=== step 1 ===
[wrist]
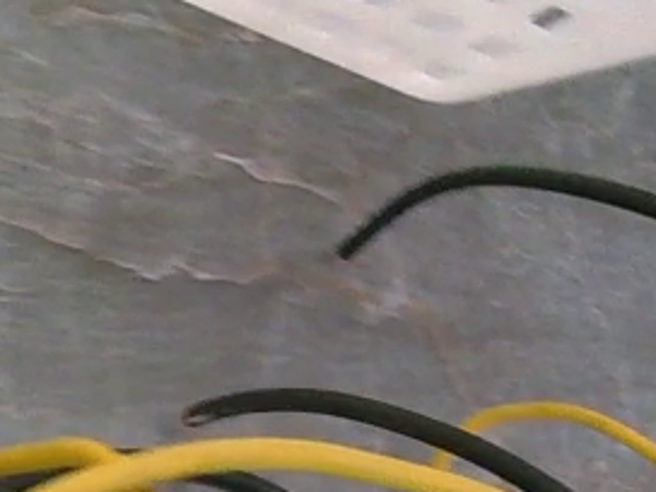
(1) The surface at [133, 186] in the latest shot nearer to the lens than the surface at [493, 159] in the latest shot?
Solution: yes
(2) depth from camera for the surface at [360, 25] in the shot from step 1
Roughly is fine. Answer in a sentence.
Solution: From the lens, the surface at [360, 25] in the shot from step 1 is about 145 mm away.
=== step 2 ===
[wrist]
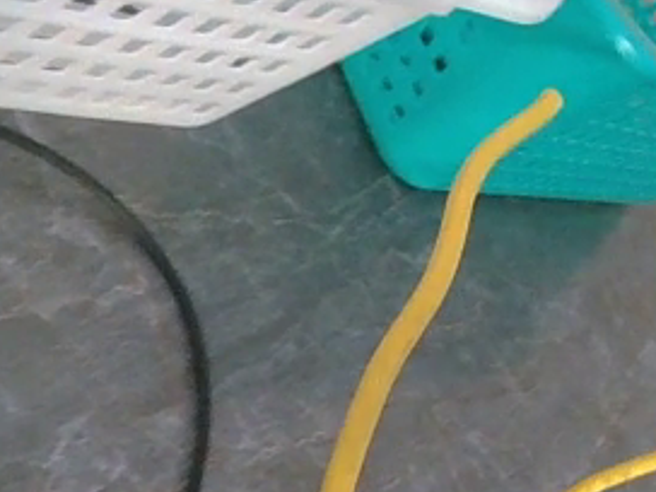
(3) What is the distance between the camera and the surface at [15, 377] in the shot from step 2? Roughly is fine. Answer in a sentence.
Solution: Looking through the camera, the surface at [15, 377] in the shot from step 2 is about 204 mm away.
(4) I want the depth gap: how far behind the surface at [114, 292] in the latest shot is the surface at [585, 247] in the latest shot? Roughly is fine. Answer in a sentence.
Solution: With the surface at [114, 292] in the latest shot set to zero depth, the surface at [585, 247] in the latest shot sits at 179 mm.
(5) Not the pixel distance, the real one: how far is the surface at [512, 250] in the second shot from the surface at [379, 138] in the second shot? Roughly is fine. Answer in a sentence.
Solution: The real-world distance between the surface at [512, 250] in the second shot and the surface at [379, 138] in the second shot is approximately 76 mm.
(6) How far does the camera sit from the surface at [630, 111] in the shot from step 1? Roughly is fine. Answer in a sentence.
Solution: The camera is separated from the surface at [630, 111] in the shot from step 1 by 223 mm.
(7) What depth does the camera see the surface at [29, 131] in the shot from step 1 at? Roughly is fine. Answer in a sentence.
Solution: From the lens, the surface at [29, 131] in the shot from step 1 is about 144 mm away.
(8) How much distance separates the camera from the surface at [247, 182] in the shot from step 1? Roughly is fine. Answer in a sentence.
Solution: By my estimate, the surface at [247, 182] in the shot from step 1 is 161 mm from the camera.
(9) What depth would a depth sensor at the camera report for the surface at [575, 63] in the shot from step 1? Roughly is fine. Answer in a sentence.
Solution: The surface at [575, 63] in the shot from step 1 lies at roughly 145 mm from the camera.
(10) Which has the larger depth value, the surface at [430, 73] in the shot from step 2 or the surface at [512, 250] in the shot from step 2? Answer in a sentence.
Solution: Checking the surface at [430, 73] in the shot from step 2 against the surface at [512, 250] in the shot from step 2, the farther from the camera turns out to be the surface at [512, 250] in the shot from step 2.
